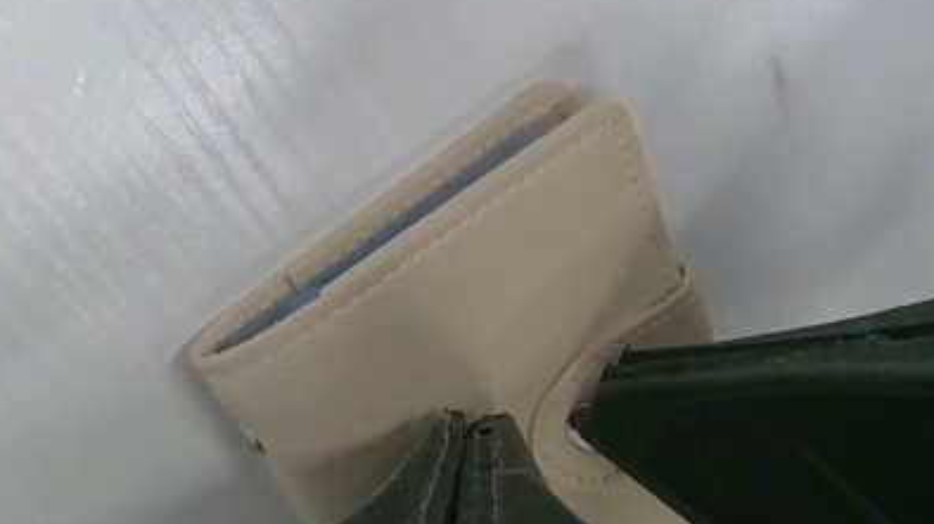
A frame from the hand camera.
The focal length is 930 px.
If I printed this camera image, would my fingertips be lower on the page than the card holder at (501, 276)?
yes
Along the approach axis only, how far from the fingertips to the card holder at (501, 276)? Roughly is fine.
2 cm
